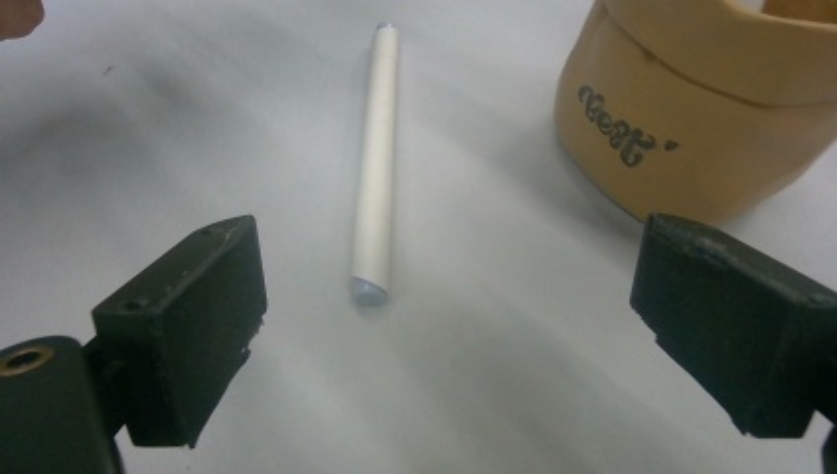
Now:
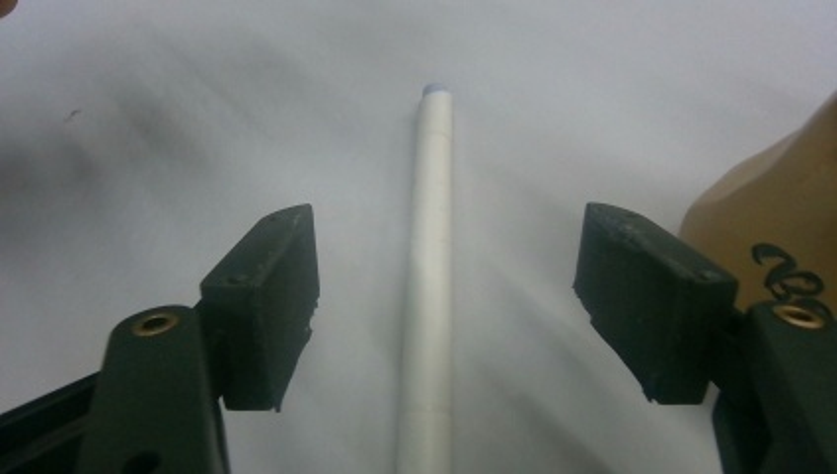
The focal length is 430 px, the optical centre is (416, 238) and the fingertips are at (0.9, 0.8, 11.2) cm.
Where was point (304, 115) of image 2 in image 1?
[284, 62]
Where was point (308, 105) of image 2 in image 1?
[287, 54]
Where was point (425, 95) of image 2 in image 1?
[376, 32]
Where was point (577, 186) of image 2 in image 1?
[510, 100]
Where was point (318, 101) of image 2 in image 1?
[294, 50]
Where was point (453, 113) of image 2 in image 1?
[398, 45]
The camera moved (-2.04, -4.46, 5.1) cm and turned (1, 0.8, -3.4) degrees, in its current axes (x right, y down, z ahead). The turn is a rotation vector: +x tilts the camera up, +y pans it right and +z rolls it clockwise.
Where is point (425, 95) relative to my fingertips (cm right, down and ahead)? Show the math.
In image 1: (376, 32)
Lens distortion: small
Without the rotation = (376, 32) rotated by (-1, -0.8, 3.4) degrees = (382, 39)
Disparity in y = 39 - 95 = -56 px
Pixels from centre = 39 - 238 = -199 px
Depth = (focal length * move down - pixels from centre * move ahead) / disparity = (430 * (-4.46) - (-199) * 5.1) / (-56) = (-1917.8 - (-1014.9)) / (-56) = -902.9 / (-56) = 16.1 cm
Right of the camera = (x - centre x) * depth / focal length = (425 - 416) * 16.1 / 430 = 0.3 cm
Down from the camera = (y - centre y) * depth / focal length = (95 - 238) * 16.1 / 430 = -5.4 cm
Offset = (right, down, depth) - fingertips = (0.3, -5.4, 16.1) - (0.9, 0.8, 11.2) = (-0.6, -6.2, 4.9) cm
Between the fingers? no
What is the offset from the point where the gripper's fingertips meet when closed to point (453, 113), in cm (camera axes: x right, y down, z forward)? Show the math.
In image 1: (398, 45)
Lens distortion: small
Without the rotation = (398, 45) rotated by (-1, -0.8, 3.4) degrees = (403, 53)
Disparity in y = 53 - 113 = -60 px
Pixels from centre = 53 - 238 = -185 px
Depth = (focal length * move down - pixels from centre * move ahead) / disparity = (430 * (-4.46) - (-185) * 5.1) / (-60) = (-1917.8 - (-943.5)) / (-60) = -974.3 / (-60) = 16.2 cm
Right of the camera = (x - centre x) * depth / focal length = (453 - 416) * 16.2 / 430 = 1.4 cm
Down from the camera = (y - centre y) * depth / focal length = (113 - 238) * 16.2 / 430 = -4.7 cm
Offset = (right, down, depth) - fingertips = (1.4, -4.7, 16.2) - (0.9, 0.8, 11.2) = (0.5, -5.5, 5.0) cm
Between the fingers? no
